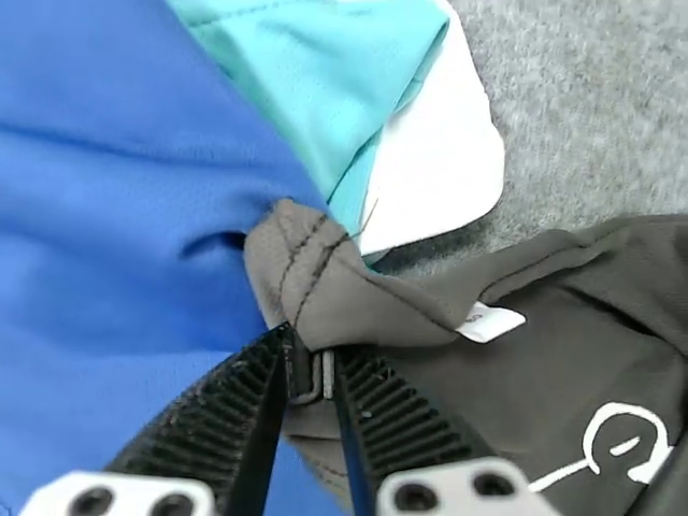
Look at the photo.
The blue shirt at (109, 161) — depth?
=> Approximately 4.5 in.
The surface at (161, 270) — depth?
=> Approximately 4.7 in.
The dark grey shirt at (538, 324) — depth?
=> Approximately 5.9 in.
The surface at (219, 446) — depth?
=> Approximately 3.3 in.
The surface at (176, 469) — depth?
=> Approximately 3.1 in.
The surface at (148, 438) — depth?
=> Approximately 3.4 in.
